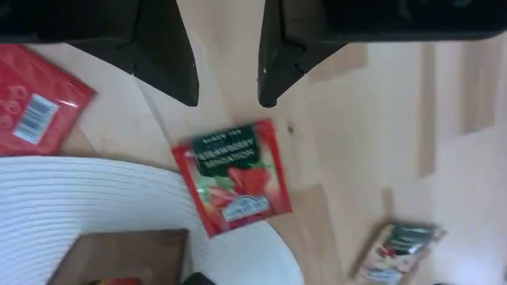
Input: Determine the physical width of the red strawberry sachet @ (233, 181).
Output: 2.6 inches.
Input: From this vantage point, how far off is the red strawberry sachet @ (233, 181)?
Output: 6.9 inches.
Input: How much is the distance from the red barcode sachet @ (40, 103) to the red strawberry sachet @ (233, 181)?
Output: 4.7 inches.
